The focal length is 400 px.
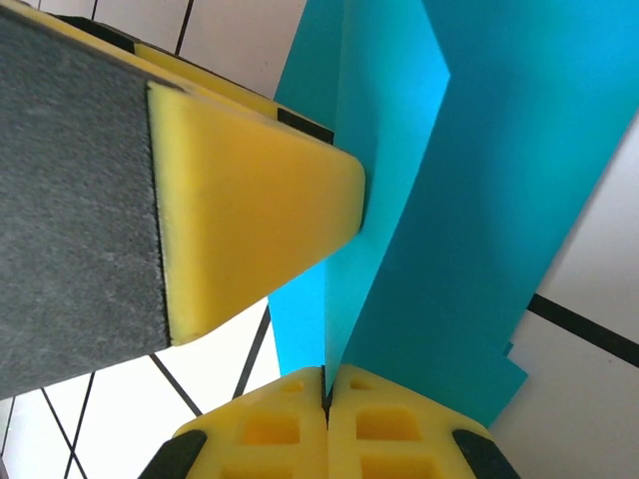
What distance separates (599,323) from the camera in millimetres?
77

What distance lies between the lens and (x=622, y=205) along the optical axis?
75 millimetres

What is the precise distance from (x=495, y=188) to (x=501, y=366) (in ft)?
0.128

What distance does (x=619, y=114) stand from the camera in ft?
0.243

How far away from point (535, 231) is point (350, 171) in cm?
4.2

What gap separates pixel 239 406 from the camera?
0.235ft

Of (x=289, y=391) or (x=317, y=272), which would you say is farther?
(x=317, y=272)

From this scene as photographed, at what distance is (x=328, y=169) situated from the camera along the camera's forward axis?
0.218 feet

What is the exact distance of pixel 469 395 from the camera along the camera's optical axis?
0.088 metres

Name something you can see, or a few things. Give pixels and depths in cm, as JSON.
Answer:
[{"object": "paper", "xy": [459, 221], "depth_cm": 9.0}]

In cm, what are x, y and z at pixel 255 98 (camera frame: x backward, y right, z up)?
(-10.0, -1.6, 3.7)

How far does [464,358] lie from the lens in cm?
8.9

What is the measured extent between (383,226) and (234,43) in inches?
4.45

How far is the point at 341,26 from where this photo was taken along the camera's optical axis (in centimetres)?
11.4

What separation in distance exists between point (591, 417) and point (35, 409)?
0.319 meters

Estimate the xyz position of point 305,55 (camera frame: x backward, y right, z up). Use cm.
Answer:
(-12.3, -0.4, 5.9)

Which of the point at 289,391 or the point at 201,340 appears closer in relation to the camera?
the point at 289,391
